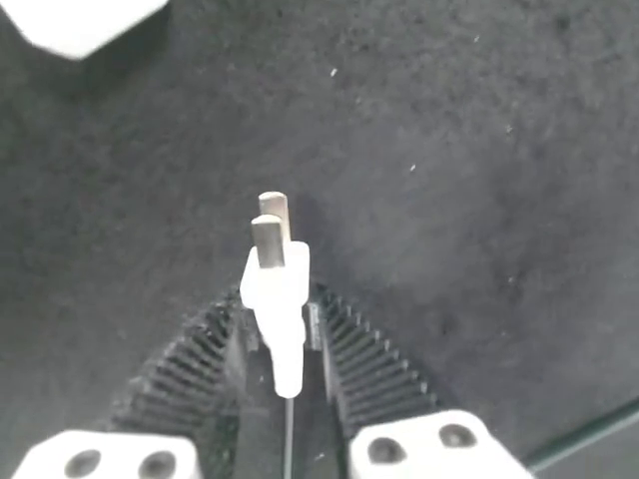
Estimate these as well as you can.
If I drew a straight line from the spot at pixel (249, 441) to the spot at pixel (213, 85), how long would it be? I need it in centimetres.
10.2cm
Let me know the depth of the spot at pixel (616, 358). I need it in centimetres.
14.5cm
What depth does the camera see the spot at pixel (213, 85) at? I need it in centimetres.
11.2cm
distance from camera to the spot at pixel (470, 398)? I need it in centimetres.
14.2cm
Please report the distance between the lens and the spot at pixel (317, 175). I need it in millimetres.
120mm
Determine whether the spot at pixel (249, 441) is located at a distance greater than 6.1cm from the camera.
yes
